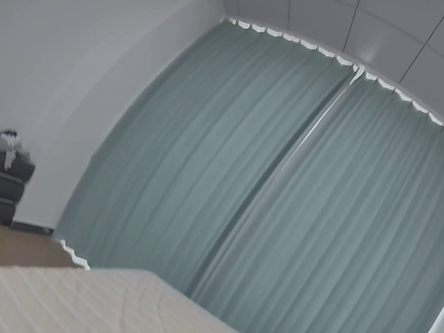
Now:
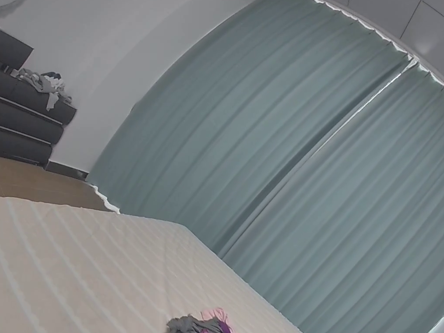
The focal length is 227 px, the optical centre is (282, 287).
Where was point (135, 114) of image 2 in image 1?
[94, 164]
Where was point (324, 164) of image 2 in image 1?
[286, 187]
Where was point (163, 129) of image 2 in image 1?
[122, 175]
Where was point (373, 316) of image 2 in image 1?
out of view
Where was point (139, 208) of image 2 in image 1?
[108, 258]
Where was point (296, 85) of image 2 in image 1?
[248, 113]
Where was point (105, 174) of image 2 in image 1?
[70, 227]
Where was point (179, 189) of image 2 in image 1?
[145, 234]
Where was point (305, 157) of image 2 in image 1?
[266, 183]
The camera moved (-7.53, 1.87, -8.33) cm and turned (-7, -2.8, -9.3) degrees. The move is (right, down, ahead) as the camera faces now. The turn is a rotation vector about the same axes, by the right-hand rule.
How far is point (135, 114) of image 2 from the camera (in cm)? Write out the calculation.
In image 1: (94, 164)
Lens distortion: too large to triangulate
Depth ≈ 151.4 cm
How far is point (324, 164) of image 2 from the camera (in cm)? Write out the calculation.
In image 1: (286, 187)
Lens distortion: too large to triangulate
Depth ≈ 156.3 cm
